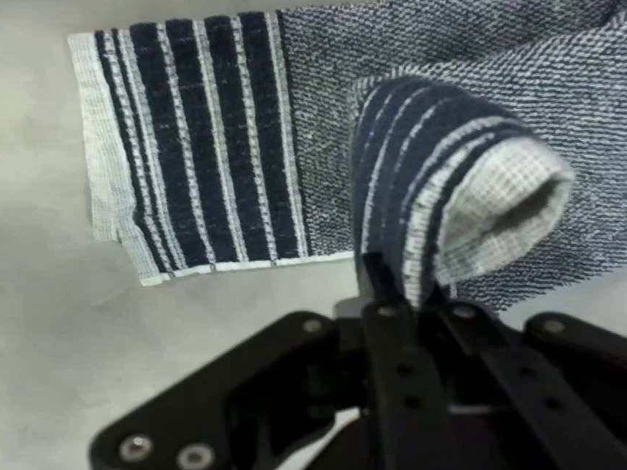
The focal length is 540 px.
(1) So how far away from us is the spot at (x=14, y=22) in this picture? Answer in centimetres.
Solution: 29.1
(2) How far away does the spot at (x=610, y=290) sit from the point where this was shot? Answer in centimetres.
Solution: 40.5
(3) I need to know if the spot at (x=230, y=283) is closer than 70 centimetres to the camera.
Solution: yes
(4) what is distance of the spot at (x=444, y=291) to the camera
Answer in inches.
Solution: 5.6
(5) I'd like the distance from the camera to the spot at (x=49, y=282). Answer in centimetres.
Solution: 35.4
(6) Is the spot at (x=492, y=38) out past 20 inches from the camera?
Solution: no
